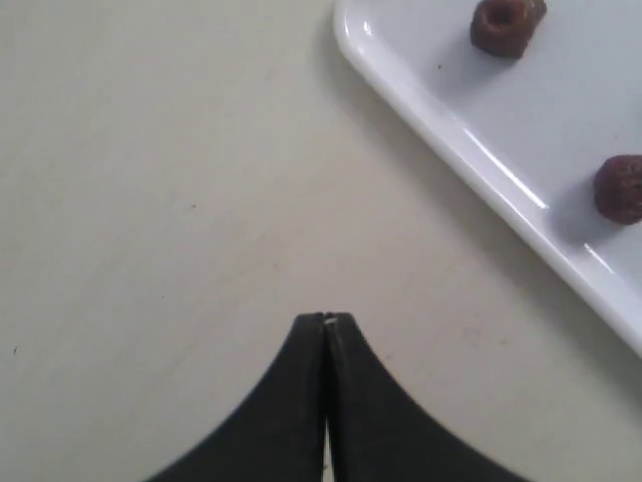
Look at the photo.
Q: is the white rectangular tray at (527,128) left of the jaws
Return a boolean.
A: false
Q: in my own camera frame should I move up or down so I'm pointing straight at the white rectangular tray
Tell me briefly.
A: The gripper should go up.
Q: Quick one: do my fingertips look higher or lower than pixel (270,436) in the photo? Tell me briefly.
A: In the photo, the fingertips appear higher than pixel (270,436).
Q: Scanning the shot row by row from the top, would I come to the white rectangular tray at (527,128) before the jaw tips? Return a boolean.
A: True.
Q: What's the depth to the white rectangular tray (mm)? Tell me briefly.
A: Its depth is about 217 mm.
